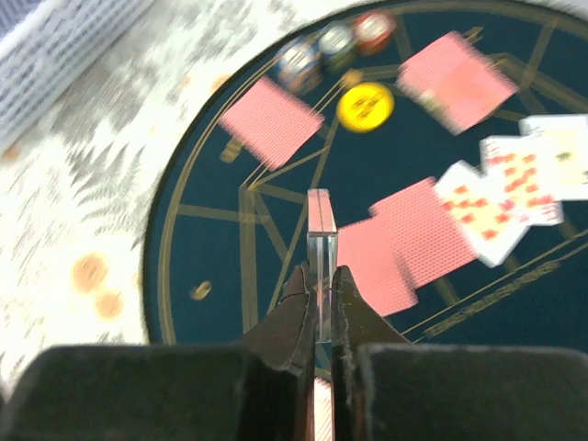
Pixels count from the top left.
Work out how far the spot at pixel (70, 267) is from the camera's viewpoint. Reply in plain English. Along the camera's viewing axis, the spot at pixel (70, 267) is 16.1 in out.
How far is the spot at pixel (98, 173) from where the picture was taken? Reply in plain English. From the viewpoint of this photo, the spot at pixel (98, 173) is 17.2 in away.
Which is the more faraway one, the spot at pixel (9, 245) or the spot at pixel (264, 300)? Reply in plain English. In this photo, of the spot at pixel (9, 245) and the spot at pixel (264, 300), the more distant one is the spot at pixel (9, 245).
